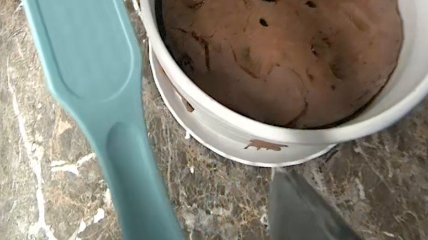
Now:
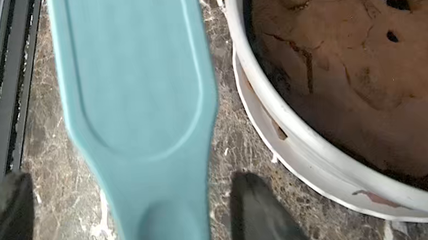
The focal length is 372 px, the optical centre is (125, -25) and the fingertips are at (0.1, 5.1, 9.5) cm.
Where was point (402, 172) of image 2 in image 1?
[275, 122]
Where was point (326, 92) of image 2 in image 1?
[220, 69]
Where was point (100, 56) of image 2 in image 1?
[69, 44]
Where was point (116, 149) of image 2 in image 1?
[84, 97]
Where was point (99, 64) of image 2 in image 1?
[66, 47]
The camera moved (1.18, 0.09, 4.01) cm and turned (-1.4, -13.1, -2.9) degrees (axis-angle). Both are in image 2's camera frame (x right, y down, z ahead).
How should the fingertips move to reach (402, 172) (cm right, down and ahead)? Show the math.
In image 1: (275, 122)
Lens distortion: small
Corrected for the turn = (275, 122) rotated by (1.4, 13.1, 2.9) degrees = (375, 140)
Disparity in y = 140 - 172 = -32 px
Pixels from centre = 140 - (-25) = 165 px
Depth = (focal length · move down - pixels from centre · move ahead) / disparity = (372 · 0.09 - 165 · 4.01) / (-32) = (33.48 - 661.65) / (-32) = -628.17 / (-32) = 19.6 cm
Right of the camera ≈ 14.7 cm
Down from the camera ≈ 9.8 cm
From the fingertips = (right, down, depth) - fingertips = (14.7, 9.8, 19.6) - (0.1, 5.1, 9.5) = (14.6, 4.7, 10.1) cm
If I closed now, would that point be between the fingertips? no
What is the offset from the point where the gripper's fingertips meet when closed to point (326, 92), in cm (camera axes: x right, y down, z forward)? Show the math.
In image 1: (220, 69)
Lens distortion: small, but non-square pixels can throw off triangulation
Depth ≈ 21.0 cm
Right of the camera ≈ 11.4 cm
Down from the camera ≈ 6.2 cm
From the fingertips = (right, down, depth) - fingertips = (11.4, 6.2, 21.0) - (0.1, 5.1, 9.5) = (11.3, 1.1, 11.5) cm
If I closed now, would that point be between the fingertips? no
